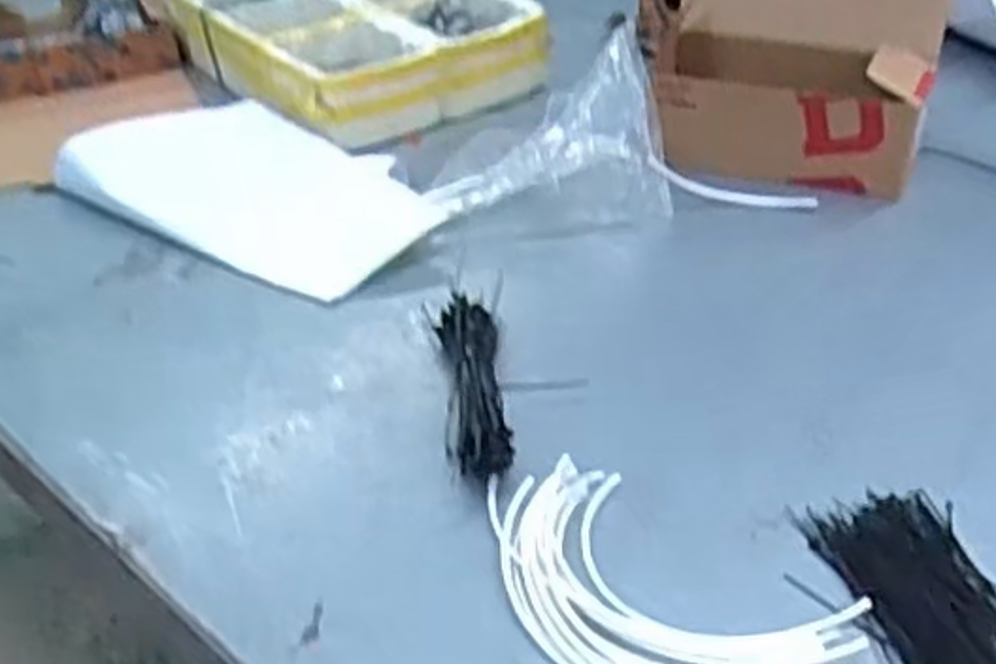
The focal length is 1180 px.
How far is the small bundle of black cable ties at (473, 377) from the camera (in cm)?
77.0
